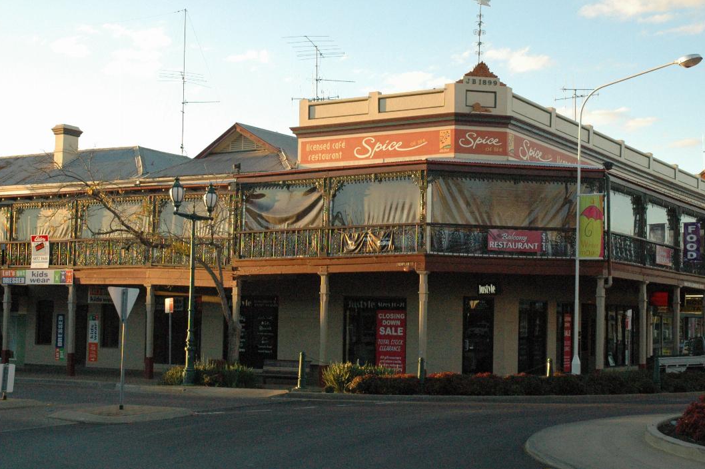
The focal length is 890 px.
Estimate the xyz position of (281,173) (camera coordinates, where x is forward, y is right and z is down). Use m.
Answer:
(26.40, -2.10, -1.81)

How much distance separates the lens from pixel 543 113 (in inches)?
1179

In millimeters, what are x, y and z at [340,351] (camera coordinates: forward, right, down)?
(28004, -368, 3700)

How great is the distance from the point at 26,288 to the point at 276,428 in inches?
907

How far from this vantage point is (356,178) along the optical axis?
83.4ft

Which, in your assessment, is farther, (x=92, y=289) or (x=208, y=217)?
(x=92, y=289)

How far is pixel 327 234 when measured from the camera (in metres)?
25.5

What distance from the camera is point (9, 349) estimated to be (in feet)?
112

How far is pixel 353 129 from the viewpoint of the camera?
2979 centimetres

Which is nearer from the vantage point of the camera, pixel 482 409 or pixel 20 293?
pixel 482 409

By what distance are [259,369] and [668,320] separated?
18.6 metres

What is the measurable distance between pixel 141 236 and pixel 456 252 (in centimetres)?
981

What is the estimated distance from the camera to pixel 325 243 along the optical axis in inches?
1003

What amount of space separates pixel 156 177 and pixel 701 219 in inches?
767

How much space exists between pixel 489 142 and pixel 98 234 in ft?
43.5

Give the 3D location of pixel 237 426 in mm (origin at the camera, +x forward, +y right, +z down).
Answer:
(15492, -2008, 3348)

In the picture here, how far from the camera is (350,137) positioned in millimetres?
29855

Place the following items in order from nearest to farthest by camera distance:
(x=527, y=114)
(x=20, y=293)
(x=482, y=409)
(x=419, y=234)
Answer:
(x=482, y=409) → (x=419, y=234) → (x=527, y=114) → (x=20, y=293)

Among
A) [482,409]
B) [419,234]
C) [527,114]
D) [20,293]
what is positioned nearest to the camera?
[482,409]

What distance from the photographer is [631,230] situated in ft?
87.6

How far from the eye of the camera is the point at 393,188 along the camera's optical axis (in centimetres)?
2505

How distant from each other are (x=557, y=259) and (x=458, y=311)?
375cm

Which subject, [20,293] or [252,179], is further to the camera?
[20,293]
